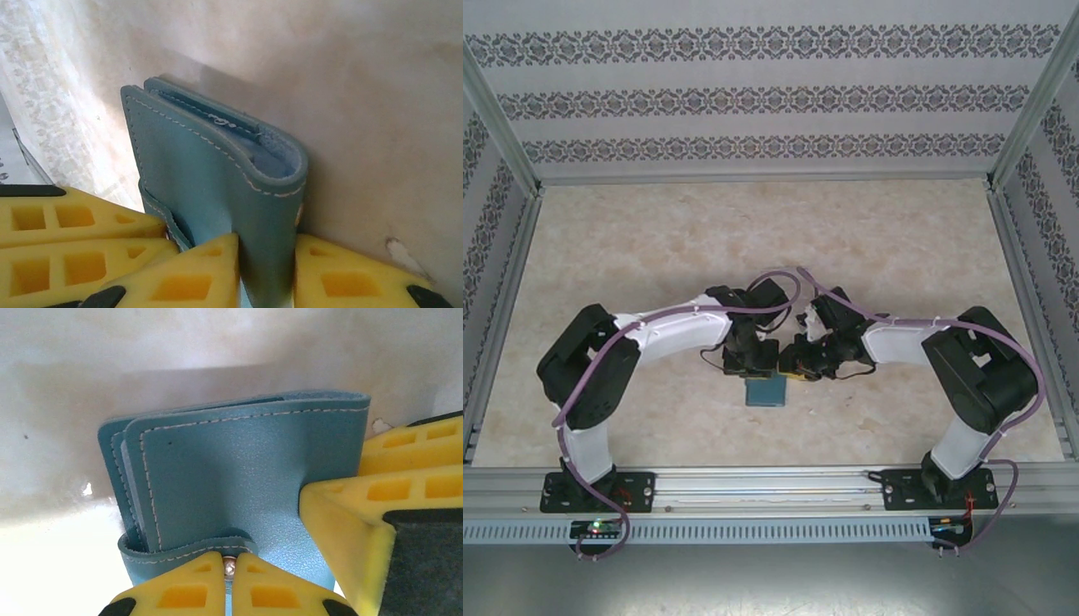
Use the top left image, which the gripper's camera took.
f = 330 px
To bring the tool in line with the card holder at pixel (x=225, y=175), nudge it left.
